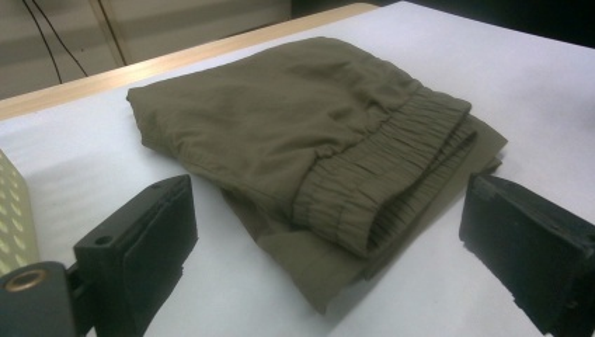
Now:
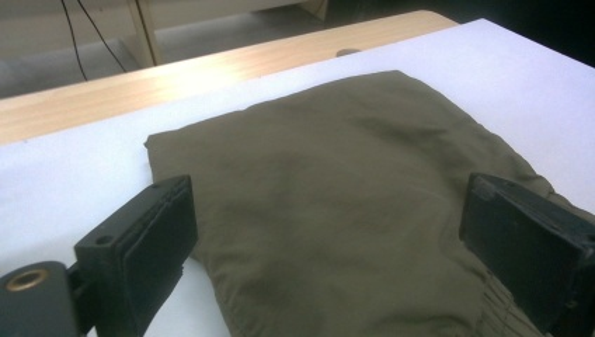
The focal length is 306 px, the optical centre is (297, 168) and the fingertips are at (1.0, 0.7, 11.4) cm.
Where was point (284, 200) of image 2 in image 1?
[228, 111]
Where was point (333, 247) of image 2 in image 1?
[261, 132]
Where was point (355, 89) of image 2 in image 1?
[286, 50]
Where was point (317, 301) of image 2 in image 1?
[247, 153]
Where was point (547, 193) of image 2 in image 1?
[417, 88]
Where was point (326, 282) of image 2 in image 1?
[254, 147]
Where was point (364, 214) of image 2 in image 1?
[284, 113]
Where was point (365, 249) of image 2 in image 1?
[283, 129]
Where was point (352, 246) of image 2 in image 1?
[275, 129]
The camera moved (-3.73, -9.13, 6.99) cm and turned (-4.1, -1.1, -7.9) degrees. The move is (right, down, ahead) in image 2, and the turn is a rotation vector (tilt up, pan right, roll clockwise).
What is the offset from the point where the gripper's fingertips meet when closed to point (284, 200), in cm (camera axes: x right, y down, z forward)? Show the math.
In image 1: (228, 111)
Lens distortion: small
Corrected for the turn = (228, 111) rotated by (4.1, 1.1, 7.9) degrees = (243, 80)
Parallax in y = 80 - 200 = -120 px
Pixels from centre = 80 - 168 = -88 px
Depth = (focal length × move down - pixels from centre × move ahead) / parallax = (306 × (-9.13) - (-88) × 6.99) / (-120) = (-2793.78 - (-615.12)) / (-120) = -2178.66 / (-120) = 18.2 cm
Right of the camera = (x - centre x) × depth / focal length = (284 - 297) × 18.2 / 306 = -0.8 cm
Down from the camera = (y - centre y) × depth / focal length = (200 - 168) × 18.2 / 306 = 1.9 cm
From the fingertips = (right, down, depth) - fingertips = (-0.8, 1.9, 18.2) - (1.0, 0.7, 11.4) = (-1.8, 1.2, 6.8) cm
Between the fingers? no
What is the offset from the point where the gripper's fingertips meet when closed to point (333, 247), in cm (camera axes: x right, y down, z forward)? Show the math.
In image 1: (261, 132)
Lens distortion: small
Corrected for the turn = (261, 132) rotated by (4.1, 1.1, 7.9) degrees = (273, 105)
Parallax in y = 105 - 247 = -142 px
Pixels from centre = 105 - 168 = -63 px
Depth = (focal length × move down - pixels from centre × move ahead) / parallax = (306 × (-9.13) - (-63) × 6.99) / (-142) = (-2793.78 - (-440.37)) / (-142) = -2353.41 / (-142) = 16.6 cm
Right of the camera = (x - centre x) × depth / focal length = (333 - 297) × 16.6 / 306 = 2.0 cm
Down from the camera = (y - centre y) × depth / focal length = (247 - 168) × 16.6 / 306 = 4.3 cm
From the fingertips = (right, down, depth) - fingertips = (2.0, 4.3, 16.6) - (1.0, 0.7, 11.4) = (1.0, 3.6, 5.2) cm
Between the fingers? no
